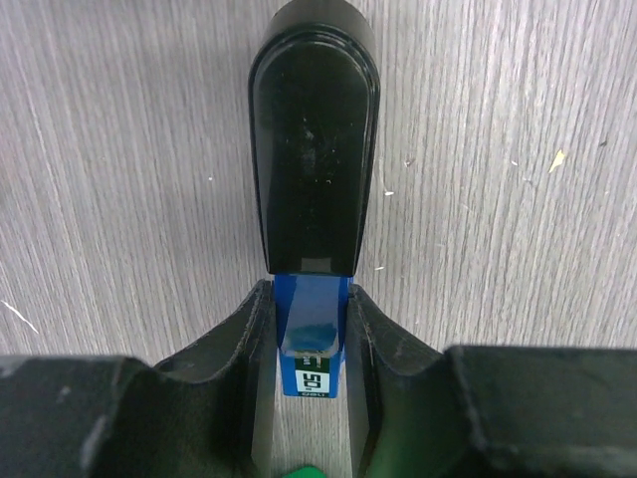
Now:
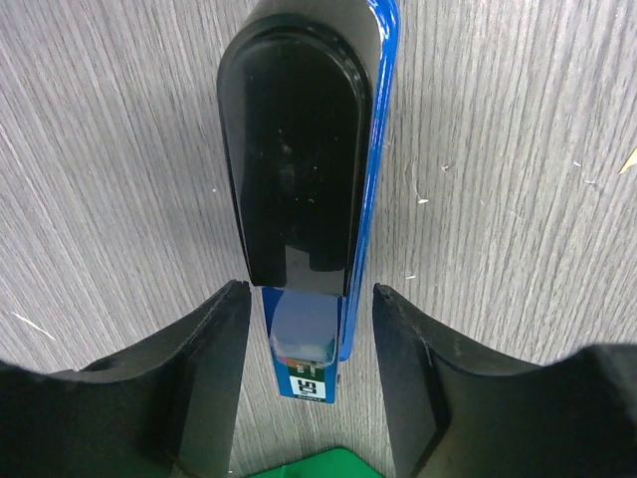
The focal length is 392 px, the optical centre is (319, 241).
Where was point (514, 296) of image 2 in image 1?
[472, 289]
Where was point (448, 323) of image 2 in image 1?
[413, 318]
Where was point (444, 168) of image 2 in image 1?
[406, 164]
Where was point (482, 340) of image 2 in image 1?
[445, 337]
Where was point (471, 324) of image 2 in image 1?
[435, 319]
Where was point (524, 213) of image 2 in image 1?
[474, 207]
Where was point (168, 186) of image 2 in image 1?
[171, 174]
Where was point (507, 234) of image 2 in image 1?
[461, 227]
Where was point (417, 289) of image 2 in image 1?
[385, 280]
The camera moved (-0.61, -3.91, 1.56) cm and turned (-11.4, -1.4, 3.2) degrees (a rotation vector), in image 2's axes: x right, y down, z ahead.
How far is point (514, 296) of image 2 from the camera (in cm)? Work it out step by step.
Match in image 1: (472, 289)
Lens distortion: small
Corrected for the turn = (472, 289) rotated by (11.4, 1.4, -3.2) degrees = (483, 202)
Shift in y = 202 - 296 = -94 px
Pixels from centre = 202 - 241 = -39 px
Depth = (focal length * move down - pixels from centre * move ahead) / shift = (392 * (-3.91) - (-39) * 1.56) / (-94) = (-1532.72 - (-60.84)) / (-94) = -1471.88 / (-94) = 15.7 cm
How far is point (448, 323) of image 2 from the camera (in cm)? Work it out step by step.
Match in image 1: (413, 318)
Lens distortion: small
Corrected for the turn = (413, 318) rotated by (11.4, 1.4, -3.2) degrees = (423, 234)
Shift in y = 234 - 323 = -89 px
Pixels from centre = 234 - 241 = -7 px
Depth = (focal length * move down - pixels from centre * move ahead) / shift = (392 * (-3.91) - (-7) * 1.56) / (-89) = (-1532.72 - (-10.92)) / (-89) = -1521.8 / (-89) = 17.1 cm
